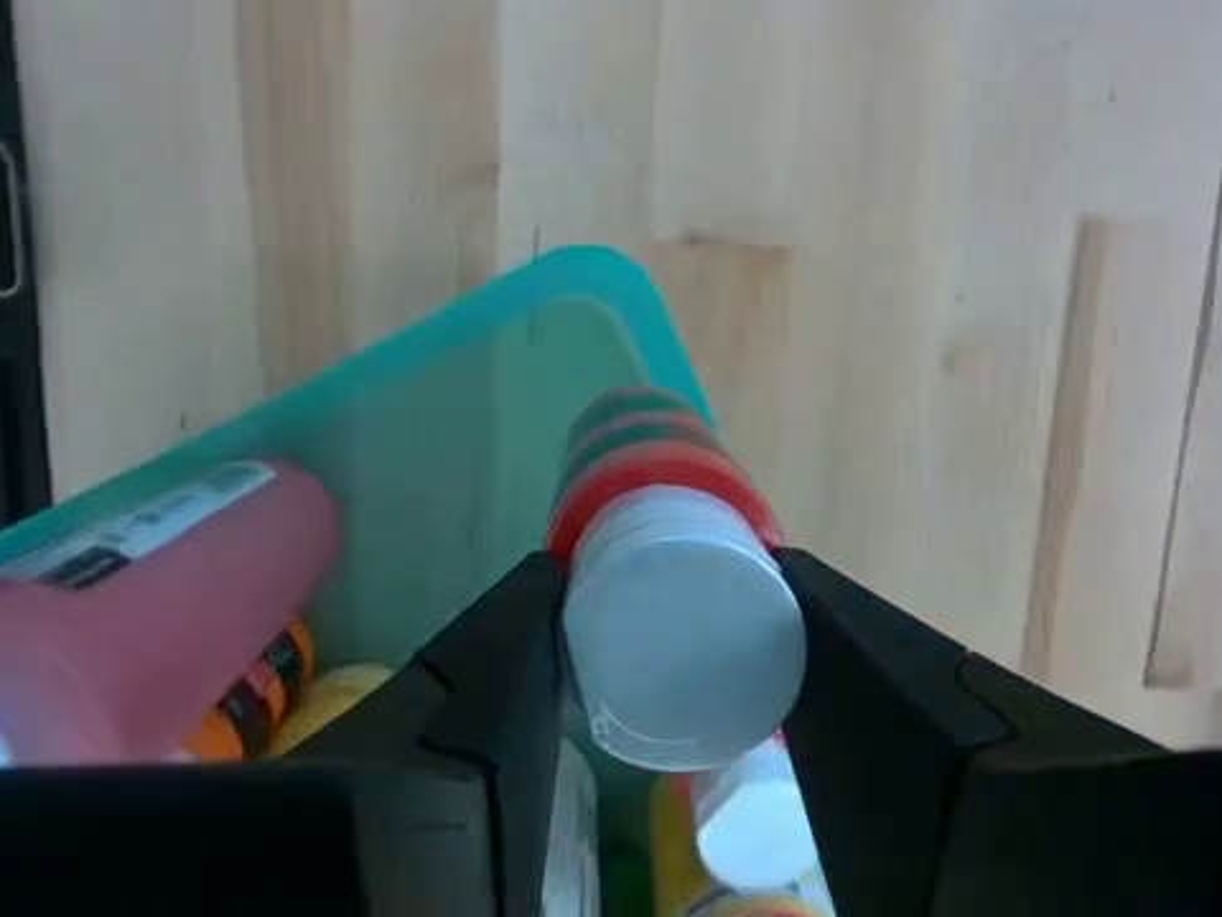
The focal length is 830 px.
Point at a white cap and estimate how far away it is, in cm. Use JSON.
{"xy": [686, 632], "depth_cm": 8.8}
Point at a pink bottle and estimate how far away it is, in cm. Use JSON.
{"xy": [90, 645], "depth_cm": 13.2}
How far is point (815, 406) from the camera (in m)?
0.26
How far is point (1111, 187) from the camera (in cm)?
25.1
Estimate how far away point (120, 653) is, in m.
0.14
